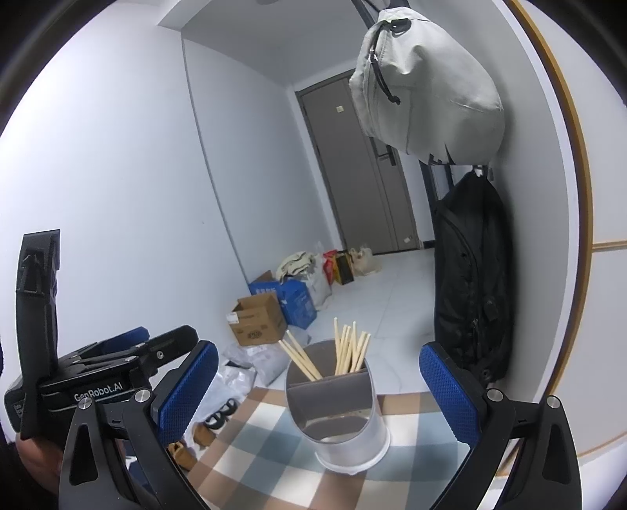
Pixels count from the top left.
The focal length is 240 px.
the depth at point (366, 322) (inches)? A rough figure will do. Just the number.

57

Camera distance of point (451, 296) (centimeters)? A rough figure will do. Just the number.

37

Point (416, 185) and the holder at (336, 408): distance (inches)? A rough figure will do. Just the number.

92

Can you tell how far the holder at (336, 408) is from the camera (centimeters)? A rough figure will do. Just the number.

29

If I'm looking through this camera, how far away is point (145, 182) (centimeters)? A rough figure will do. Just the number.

91

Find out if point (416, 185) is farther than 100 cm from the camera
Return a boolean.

true

